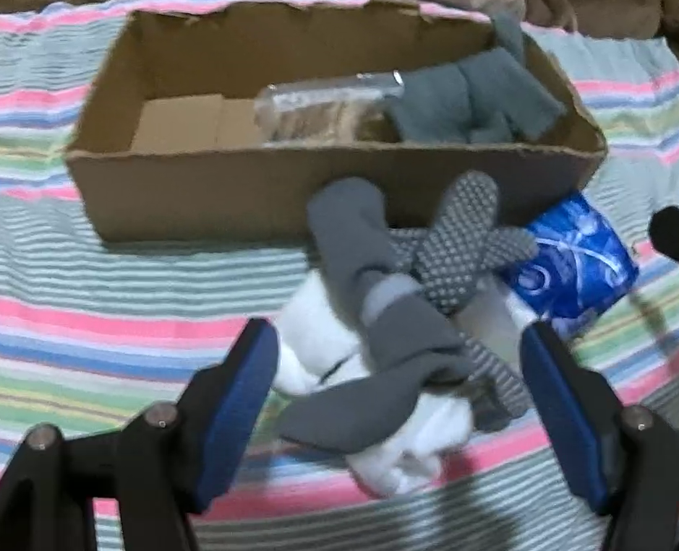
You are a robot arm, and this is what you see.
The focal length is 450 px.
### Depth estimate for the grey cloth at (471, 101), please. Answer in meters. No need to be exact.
0.23 m.

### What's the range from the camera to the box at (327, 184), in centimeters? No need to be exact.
18 cm.

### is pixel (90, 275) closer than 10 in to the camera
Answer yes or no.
Yes.

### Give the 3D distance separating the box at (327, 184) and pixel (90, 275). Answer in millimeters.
126 mm.

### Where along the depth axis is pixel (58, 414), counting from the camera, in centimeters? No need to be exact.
16 cm.

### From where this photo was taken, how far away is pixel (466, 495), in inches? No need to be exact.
7 in.

